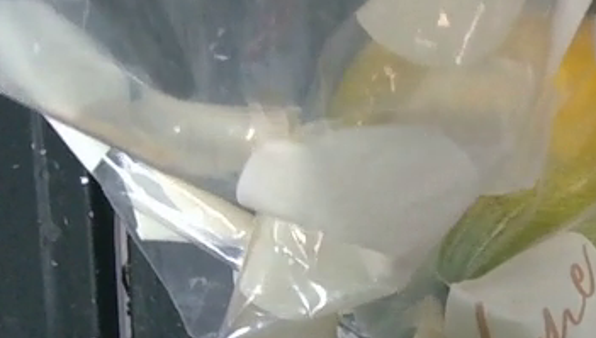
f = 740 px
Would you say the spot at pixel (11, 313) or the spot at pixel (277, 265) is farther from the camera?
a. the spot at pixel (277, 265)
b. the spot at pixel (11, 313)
b.
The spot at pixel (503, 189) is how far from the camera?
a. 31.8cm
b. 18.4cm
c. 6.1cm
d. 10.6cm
d.
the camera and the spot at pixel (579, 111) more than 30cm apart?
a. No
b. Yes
a.
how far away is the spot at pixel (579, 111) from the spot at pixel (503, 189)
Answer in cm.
2.0cm.
